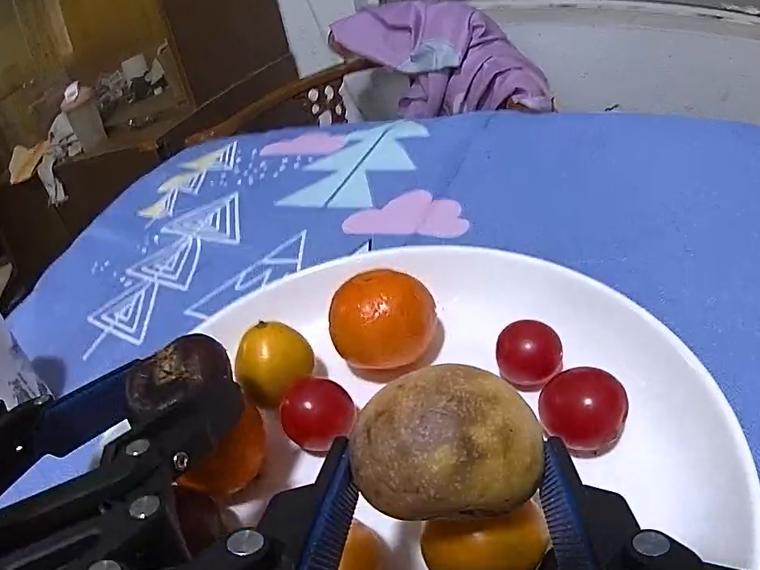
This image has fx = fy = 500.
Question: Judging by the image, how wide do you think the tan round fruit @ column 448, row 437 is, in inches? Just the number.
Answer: 1.7

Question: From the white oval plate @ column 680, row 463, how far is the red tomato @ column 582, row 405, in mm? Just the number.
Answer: 43

